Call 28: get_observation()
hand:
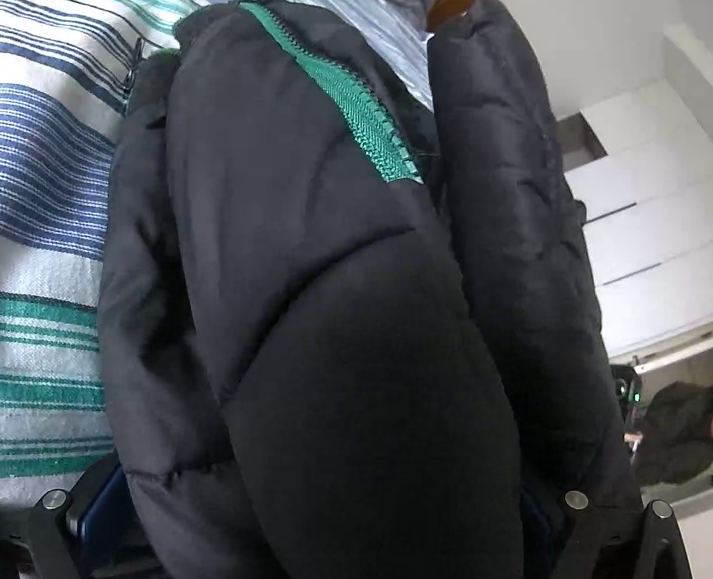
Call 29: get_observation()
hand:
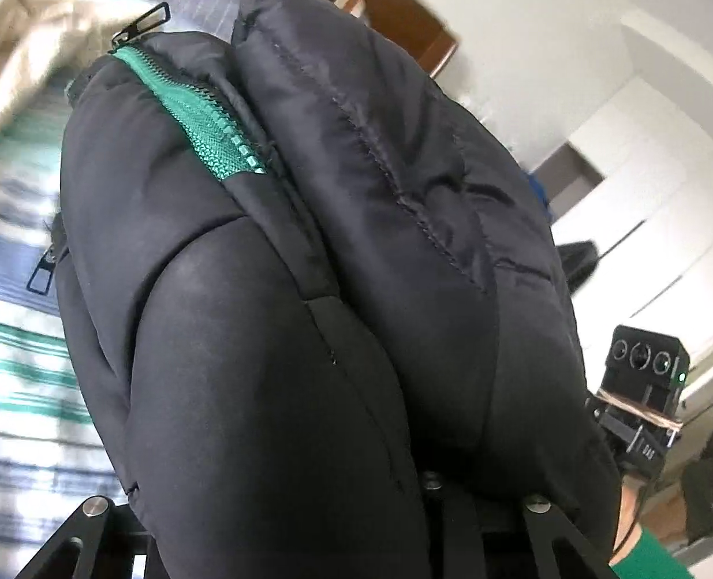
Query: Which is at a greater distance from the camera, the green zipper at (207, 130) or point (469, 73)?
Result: point (469, 73)
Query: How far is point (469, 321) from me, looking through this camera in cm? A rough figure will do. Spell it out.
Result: eight centimetres
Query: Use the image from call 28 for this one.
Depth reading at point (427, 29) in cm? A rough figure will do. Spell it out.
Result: one hundred eighteen centimetres
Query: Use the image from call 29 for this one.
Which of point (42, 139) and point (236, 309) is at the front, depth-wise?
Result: point (236, 309)
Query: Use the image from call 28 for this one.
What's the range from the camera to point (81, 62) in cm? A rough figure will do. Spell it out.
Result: nine centimetres
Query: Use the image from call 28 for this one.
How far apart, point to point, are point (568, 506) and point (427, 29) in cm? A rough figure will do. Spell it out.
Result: one hundred sixty-three centimetres
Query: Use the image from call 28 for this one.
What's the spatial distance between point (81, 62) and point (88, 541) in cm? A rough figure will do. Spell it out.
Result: sixteen centimetres
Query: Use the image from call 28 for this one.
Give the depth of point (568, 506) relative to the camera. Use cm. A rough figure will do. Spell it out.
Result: six centimetres
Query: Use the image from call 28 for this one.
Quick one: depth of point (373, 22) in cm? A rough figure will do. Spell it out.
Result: sixty-eight centimetres
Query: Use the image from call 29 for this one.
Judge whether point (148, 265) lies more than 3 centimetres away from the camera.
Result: yep
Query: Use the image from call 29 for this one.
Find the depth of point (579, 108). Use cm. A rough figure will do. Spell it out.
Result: one hundred ninety-nine centimetres
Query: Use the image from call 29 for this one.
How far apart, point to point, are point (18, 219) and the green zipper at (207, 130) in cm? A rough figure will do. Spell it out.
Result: twenty-three centimetres
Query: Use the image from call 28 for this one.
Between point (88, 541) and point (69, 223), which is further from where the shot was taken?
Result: point (69, 223)
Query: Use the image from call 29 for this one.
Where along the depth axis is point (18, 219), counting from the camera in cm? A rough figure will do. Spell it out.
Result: seventeen centimetres
